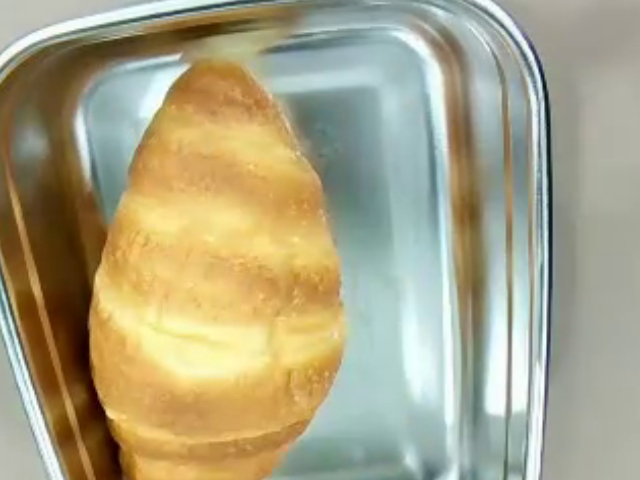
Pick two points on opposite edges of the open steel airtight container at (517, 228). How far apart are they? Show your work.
Physical size ~ 12.7 cm
Edges: (6, 347), (550, 293)
Size in the image = sqrt((550 - 6)**2 + (347 - 293)**2) = 547 px
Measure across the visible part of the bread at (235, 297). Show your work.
Physical size ~ 6.3 cm
Edges: (91, 305), (340, 292)
Size in the image = sqrt((340 - 91)**2 + (305 - 292)**2) = 249 px
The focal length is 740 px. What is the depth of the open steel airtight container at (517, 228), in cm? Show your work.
Depth = focal length * physical size / size in the image = 740 * 12.7 / 547 = 17.2 cm
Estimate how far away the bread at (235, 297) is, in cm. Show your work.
Depth = focal length * physical size / size in the image = 740 * 6.3 / 249 = 18.7 cm
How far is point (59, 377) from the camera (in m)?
0.186
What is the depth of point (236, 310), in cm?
17.3
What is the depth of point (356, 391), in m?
0.236
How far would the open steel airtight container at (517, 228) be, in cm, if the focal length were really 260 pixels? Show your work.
Depth = focal length * physical size / size in the image = 260 * 12.7 / 547 = 6.0 cm
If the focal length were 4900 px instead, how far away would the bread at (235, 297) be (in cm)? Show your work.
Depth = focal length * physical size / size in the image = 4900 * 6.3 / 249 = 124.0 cm
